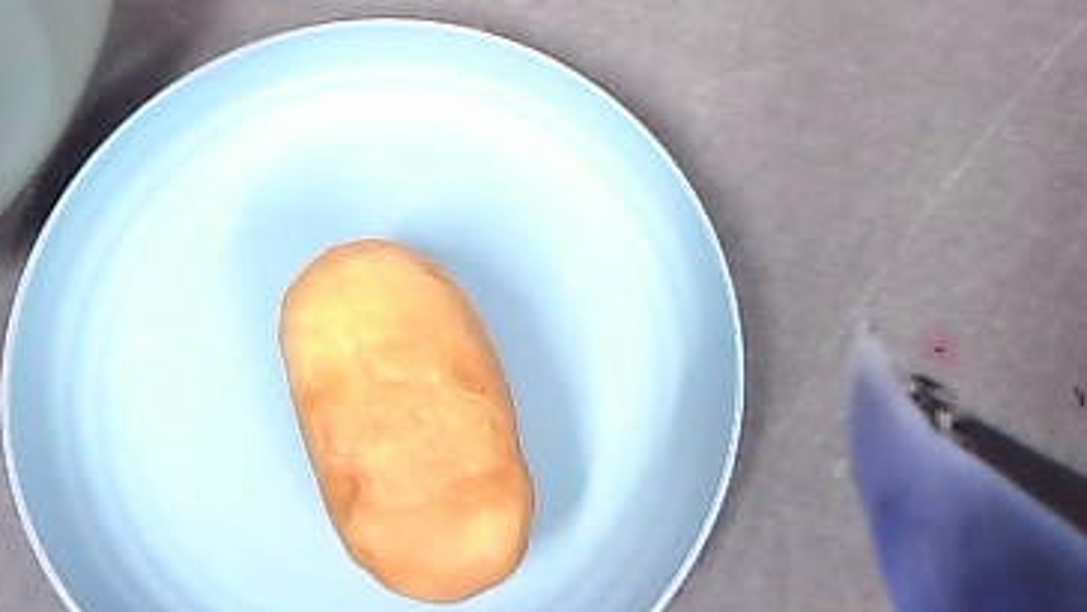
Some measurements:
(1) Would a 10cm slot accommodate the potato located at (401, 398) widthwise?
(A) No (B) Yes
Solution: B
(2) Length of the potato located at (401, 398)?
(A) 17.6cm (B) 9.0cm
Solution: B
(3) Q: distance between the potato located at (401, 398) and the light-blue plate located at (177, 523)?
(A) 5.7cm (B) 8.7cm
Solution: B
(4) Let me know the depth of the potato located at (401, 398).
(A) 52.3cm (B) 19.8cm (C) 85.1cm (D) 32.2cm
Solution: D
